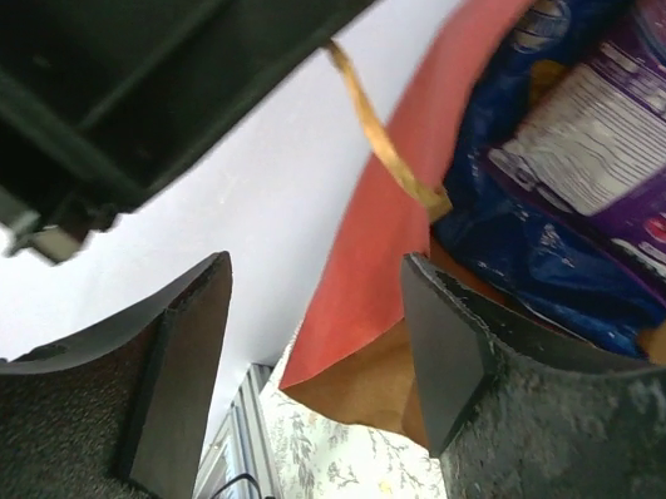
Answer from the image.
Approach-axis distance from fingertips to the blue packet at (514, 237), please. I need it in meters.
That'd be 0.086 m.
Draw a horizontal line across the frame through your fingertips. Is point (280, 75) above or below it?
Point (280, 75) appears above the fingertips in the frame.
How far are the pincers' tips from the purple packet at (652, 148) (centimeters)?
About 16.6 cm.
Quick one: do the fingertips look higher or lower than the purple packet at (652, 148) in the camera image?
In the camera image, the fingertips appear lower than the purple packet at (652, 148).
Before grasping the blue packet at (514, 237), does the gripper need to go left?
nope
